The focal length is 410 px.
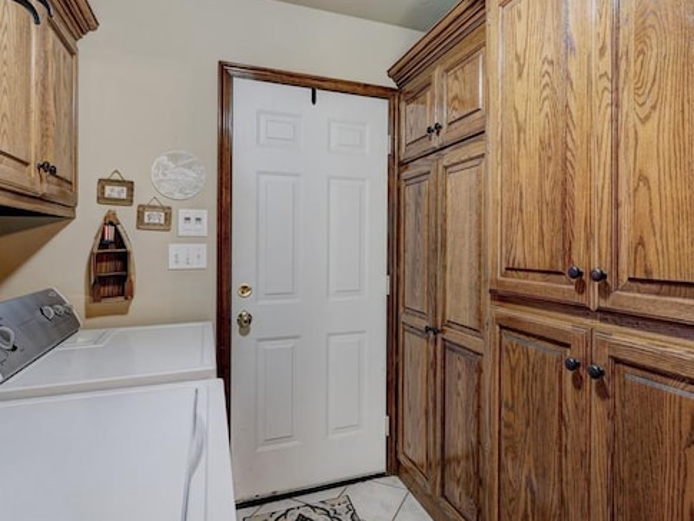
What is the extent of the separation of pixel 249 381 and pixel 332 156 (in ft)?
4.01

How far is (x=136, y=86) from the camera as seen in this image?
6.10 ft

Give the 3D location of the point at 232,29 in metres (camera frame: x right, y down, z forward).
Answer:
(-0.56, -1.13, 1.97)

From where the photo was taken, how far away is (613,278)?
0.89m

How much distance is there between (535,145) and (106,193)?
1750 mm

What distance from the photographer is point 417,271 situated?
205 centimetres

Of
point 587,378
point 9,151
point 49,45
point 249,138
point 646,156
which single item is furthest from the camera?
point 249,138

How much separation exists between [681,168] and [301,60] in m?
1.82

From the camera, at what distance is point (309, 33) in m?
2.09

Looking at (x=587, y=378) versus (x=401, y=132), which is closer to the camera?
(x=587, y=378)

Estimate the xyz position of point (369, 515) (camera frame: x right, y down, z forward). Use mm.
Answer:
(115, 1208, 1979)

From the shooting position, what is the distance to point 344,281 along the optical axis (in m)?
2.21

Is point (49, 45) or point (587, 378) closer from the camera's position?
point (587, 378)

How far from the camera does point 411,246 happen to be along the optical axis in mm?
2113

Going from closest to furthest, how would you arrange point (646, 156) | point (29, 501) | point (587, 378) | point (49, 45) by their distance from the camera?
point (29, 501) → point (646, 156) → point (587, 378) → point (49, 45)

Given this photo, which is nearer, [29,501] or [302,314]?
[29,501]

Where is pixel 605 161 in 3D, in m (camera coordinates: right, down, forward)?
(0.59, -0.23, 0.88)

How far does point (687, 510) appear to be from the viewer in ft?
2.46

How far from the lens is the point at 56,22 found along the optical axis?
1.49 m

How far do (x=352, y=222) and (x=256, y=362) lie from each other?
87 cm

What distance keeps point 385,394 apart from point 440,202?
3.76ft

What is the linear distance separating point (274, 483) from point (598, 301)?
1.83 metres

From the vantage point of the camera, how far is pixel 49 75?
144cm
